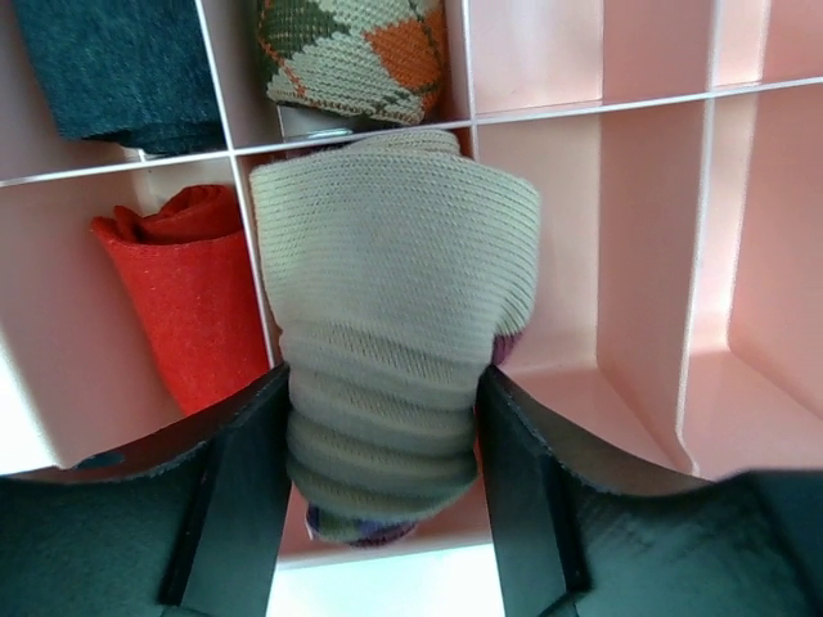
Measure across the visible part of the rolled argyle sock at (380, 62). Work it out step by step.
Physical size ≈ 4.8 cm
Edges: (260, 62), (445, 62)
Size in pixels = 445 − 260 = 185 px
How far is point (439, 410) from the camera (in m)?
0.122
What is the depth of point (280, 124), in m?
0.171
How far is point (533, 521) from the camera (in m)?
0.080
